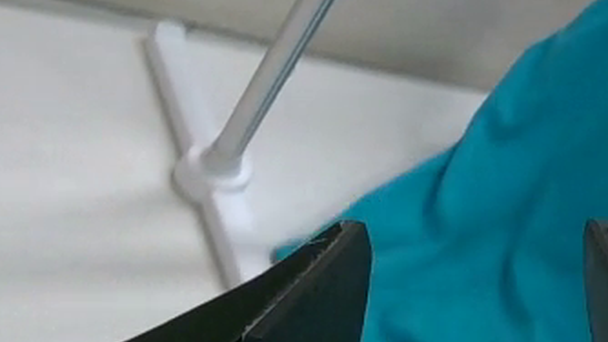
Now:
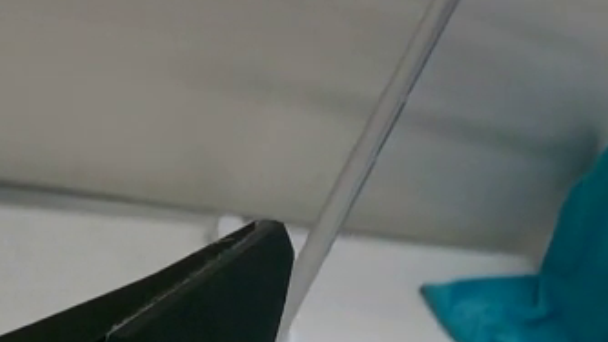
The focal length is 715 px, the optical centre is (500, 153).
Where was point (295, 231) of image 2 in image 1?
[248, 47]
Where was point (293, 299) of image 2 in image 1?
[249, 122]
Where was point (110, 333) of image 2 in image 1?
on the gripper
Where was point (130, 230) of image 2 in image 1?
[46, 27]
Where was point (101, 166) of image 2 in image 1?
out of view
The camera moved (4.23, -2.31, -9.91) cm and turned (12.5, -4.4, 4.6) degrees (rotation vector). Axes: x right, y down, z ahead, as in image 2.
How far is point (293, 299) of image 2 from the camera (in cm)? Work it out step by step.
Same point in image 1: (249, 122)
Lens distortion: small
Corrected for the turn = (249, 122) rotated by (-12.5, 4.4, -4.6) degrees = (310, 296)
Shift in x = 310 - 293 = 17 px
Pixels from centre = 310 - 500 = -190 px
Depth = (focal length × move right - pixels from centre × move ahead) / shift = (715 × 4.23 - (-190) × (-9.91)) / 17 = (3024.45 - 1882.9) / 17 = 1141.55 / 17 = 67.1 cm
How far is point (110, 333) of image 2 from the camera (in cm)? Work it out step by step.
Same point in image 1: it moves with the camera, so can't triangulate
Depth ≈ 8.6 cm
